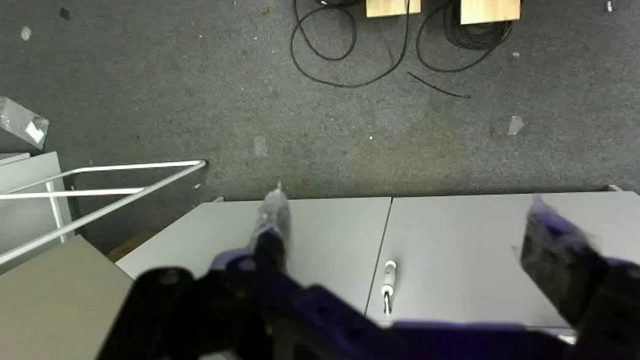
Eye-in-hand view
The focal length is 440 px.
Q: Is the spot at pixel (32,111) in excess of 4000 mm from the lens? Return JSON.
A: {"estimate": false}
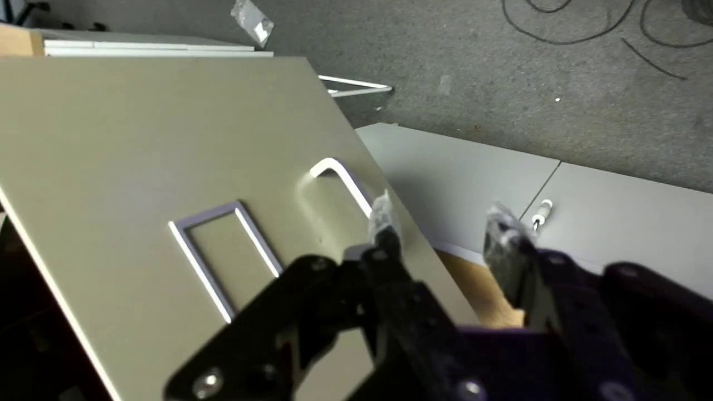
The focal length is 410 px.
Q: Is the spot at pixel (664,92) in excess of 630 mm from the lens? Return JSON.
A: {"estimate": true}
